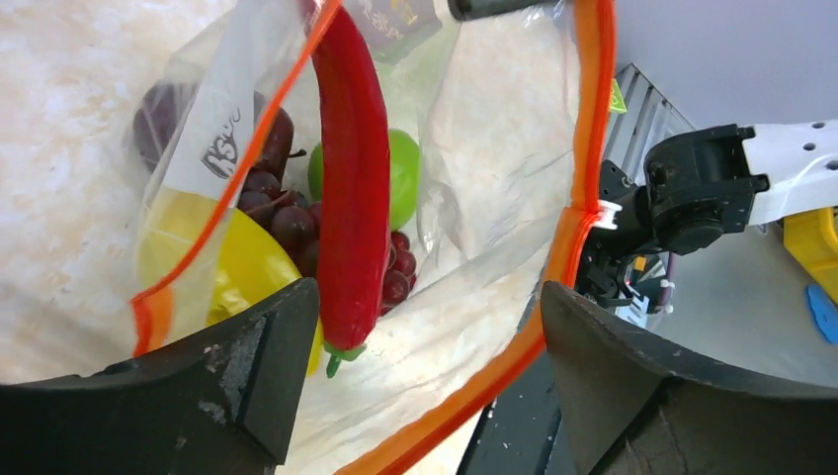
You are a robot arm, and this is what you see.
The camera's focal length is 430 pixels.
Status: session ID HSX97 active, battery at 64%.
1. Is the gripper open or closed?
It's open
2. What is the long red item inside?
A clear plastic bag
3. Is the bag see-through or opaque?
See-through
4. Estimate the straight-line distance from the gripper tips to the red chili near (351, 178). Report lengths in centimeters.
5.2 cm.
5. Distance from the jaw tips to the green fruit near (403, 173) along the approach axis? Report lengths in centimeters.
13.4 cm.
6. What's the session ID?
The session ID is HSX97.
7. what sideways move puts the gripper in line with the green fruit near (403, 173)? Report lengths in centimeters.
Left 1.5 cm.
